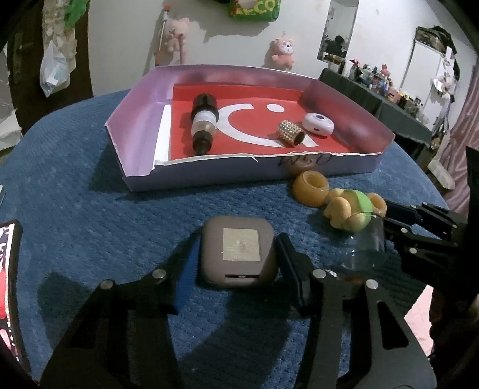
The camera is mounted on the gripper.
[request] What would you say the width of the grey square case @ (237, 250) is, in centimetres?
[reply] I'd put it at 4.4 cm.
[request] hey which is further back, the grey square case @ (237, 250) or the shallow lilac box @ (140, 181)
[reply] The shallow lilac box is farther.
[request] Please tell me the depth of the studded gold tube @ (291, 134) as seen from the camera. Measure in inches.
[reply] Maybe 8.4 in.
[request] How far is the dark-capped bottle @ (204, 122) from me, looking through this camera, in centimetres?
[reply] That's 19.1 cm.
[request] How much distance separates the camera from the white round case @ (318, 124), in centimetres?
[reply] It's roughly 24.4 cm from the lens.
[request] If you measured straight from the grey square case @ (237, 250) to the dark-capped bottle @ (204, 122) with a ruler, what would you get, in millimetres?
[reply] Close to 143 mm.
